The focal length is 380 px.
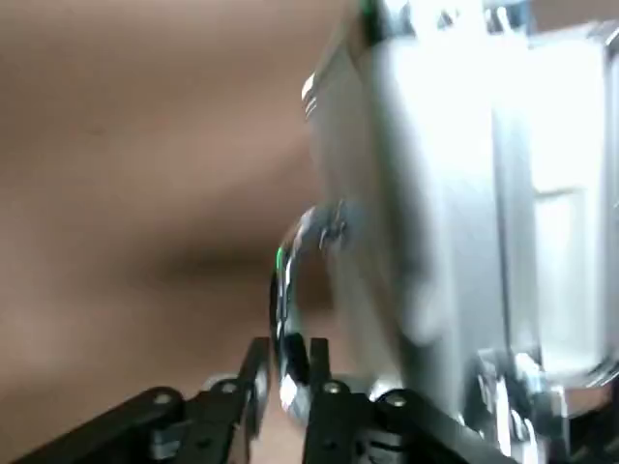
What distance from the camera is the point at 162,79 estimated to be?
35.8cm

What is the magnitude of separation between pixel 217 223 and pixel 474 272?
12.01 inches

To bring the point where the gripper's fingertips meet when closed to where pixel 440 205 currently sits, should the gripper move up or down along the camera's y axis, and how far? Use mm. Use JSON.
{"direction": "up", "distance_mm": 61}

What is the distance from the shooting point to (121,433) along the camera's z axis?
8.9 centimetres

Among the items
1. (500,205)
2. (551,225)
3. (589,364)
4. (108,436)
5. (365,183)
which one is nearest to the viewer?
(108,436)

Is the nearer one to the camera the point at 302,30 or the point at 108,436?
the point at 108,436

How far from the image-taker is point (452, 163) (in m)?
0.117

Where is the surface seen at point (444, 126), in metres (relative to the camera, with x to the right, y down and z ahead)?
(0.040, -0.034, 0.113)

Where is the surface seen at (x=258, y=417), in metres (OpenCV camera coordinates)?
(-0.019, 0.064, 0.133)

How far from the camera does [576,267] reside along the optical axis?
9.31 inches

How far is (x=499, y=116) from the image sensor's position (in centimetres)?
10.4

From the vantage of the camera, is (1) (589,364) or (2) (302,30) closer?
(1) (589,364)

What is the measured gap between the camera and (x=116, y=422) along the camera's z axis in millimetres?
93

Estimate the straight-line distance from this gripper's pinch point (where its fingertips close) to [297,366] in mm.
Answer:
9

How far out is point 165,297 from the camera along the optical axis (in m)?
0.408

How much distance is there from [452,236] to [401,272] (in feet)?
0.066

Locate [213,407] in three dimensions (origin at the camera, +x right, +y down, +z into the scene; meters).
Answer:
(-0.026, 0.046, 0.100)

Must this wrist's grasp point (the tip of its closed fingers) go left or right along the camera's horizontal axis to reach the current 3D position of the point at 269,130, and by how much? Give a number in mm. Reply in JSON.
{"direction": "left", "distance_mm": 32}

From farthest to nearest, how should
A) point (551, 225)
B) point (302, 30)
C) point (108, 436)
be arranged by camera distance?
point (302, 30) > point (551, 225) > point (108, 436)

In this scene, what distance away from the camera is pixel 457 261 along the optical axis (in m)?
0.124

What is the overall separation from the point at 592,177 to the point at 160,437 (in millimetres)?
253

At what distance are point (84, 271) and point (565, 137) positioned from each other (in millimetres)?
446

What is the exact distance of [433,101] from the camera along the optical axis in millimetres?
112

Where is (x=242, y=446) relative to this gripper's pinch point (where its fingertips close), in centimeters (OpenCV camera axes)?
(-1.2, 1.0, -4.8)

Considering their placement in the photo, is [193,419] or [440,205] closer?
[193,419]

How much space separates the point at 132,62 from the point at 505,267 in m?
0.374

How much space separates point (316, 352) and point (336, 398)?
0.033 meters
